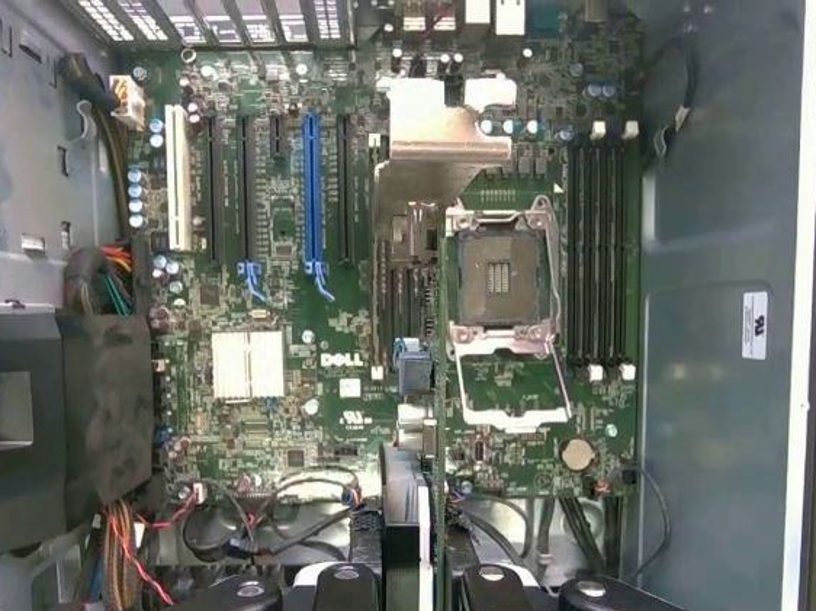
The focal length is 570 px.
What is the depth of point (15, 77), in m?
0.258
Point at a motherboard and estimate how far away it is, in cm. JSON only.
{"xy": [325, 334], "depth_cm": 36.3}
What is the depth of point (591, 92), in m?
0.349
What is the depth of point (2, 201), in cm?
24.7
